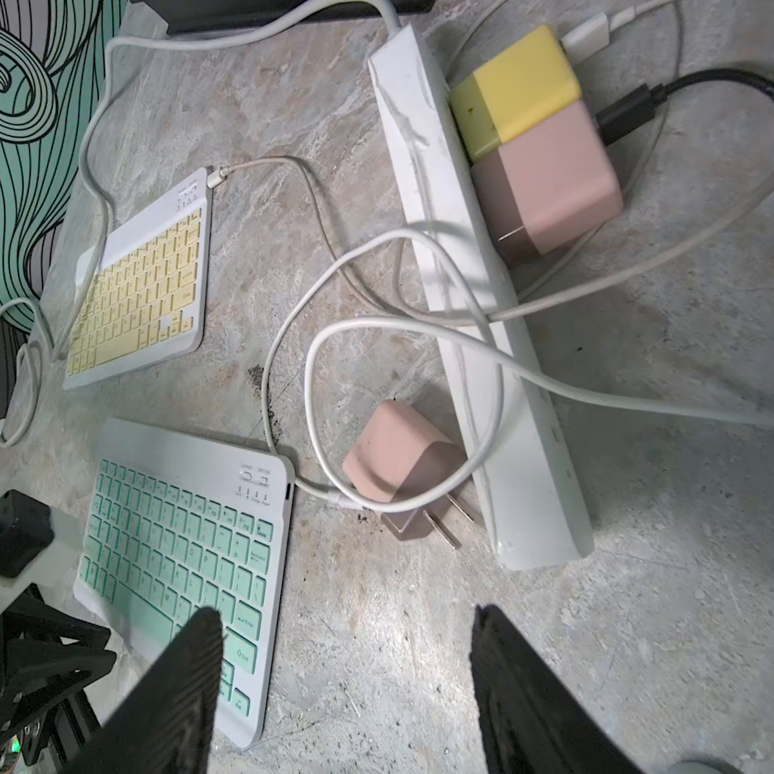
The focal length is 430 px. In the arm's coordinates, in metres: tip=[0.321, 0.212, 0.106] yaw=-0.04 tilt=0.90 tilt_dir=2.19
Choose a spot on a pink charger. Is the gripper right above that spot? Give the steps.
Pink charger: pixel (396, 461)
Where the gripper would land: (497, 562)
Gap right in the picture ≈ -0.031 m
Gap up in the picture ≈ 0.038 m
Picture right, in the arm's axes = (cos(yaw), sin(yaw)) = (cos(-0.04), sin(-0.04)) = (0.999, -0.040)
Picture up, in the arm's axes = (-sin(yaw), cos(yaw)) = (0.040, 0.999)
Move = gap right × picture right + gap up × picture up = -0.031 × (0.999, -0.040) + 0.038 × (0.040, 0.999) = (-0.029, 0.039) m
Target = tip + move = (0.321, 0.212) + (-0.029, 0.039) = (0.292, 0.251) m
Distance to move = √((-0.029)² + 0.039²) = 0.049 m
Lined up (within 0.02 m)? 0.049 ≥ 0.02, so no
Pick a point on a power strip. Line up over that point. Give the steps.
Power strip: pixel (464, 302)
Where the gripper would land: (497, 562)
Gap right in the picture ≈ 0.007 m (as if seen from straight overhead; perspective puts the point's pixel left of the landing spot)
Gap up in the picture ≈ 0.089 m
Picture right, in the arm's axes = (cos(yaw), sin(yaw)) = (cos(-0.04), sin(-0.04)) = (0.999, -0.040)
Picture up, in the arm's axes = (-sin(yaw), cos(yaw)) = (0.040, 0.999)
Move = gap right × picture right + gap up × picture up = 0.007 × (0.999, -0.040) + 0.089 × (0.040, 0.999) = (0.011, 0.089) m
Target = tip + move = (0.321, 0.212) + (0.011, 0.089) = (0.332, 0.301) m
Distance to move = √(0.011² + 0.089²) = 0.090 m
Lined up before the move (within 0.02 m)? 0.090 ≥ 0.02, so no
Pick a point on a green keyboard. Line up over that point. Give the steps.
Green keyboard: pixel (175, 548)
Where the gripper would land: (497, 562)
Gap right in the picture ≈ -0.226 m
Gap up in the picture ≈ -0.015 m (as if seen from straight overhead; perspective puts the point's pixel above the landing spot)
Picture right, in the arm's axes = (cos(yaw), sin(yaw)) = (cos(-0.04), sin(-0.04)) = (0.999, -0.040)
Picture up, in the arm's axes = (-sin(yaw), cos(yaw)) = (0.040, 0.999)
Move = gap right × picture right + gap up × picture up = -0.226 × (0.999, -0.040) + (-0.015) × (0.040, 0.999) = (-0.226, -0.006) m
Target = tip + move = (0.321, 0.212) + (-0.226, -0.006) = (0.095, 0.206) m
Distance to move = √((-0.226)² + (-0.006)²) = 0.226 m
Lined up before the move (within 0.02 m)? 0.226 ≥ 0.02, so no
